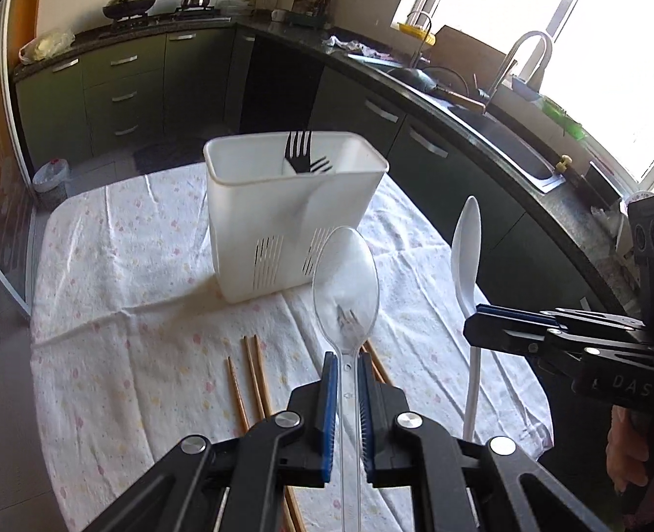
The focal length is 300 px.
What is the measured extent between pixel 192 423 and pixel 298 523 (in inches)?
4.97

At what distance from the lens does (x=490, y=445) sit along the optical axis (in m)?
0.056

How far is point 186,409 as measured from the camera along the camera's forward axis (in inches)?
8.81

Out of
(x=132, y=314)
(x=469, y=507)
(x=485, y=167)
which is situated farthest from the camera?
(x=485, y=167)

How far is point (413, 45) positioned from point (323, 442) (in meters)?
1.579

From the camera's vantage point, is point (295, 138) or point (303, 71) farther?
point (303, 71)

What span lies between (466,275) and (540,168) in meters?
0.972

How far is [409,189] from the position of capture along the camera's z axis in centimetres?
81.2

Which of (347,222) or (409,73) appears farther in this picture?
(409,73)

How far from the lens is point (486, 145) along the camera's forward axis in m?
0.629

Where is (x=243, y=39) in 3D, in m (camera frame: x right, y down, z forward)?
(-0.457, -1.205, 1.213)

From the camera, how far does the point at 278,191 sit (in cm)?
20.4

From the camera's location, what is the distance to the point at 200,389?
0.239 metres

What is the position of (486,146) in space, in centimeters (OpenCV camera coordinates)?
(38.4, -30.0, 62.1)

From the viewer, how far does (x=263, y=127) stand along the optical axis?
1370mm

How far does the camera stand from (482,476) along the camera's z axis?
0.054m

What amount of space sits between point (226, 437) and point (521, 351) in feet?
0.767
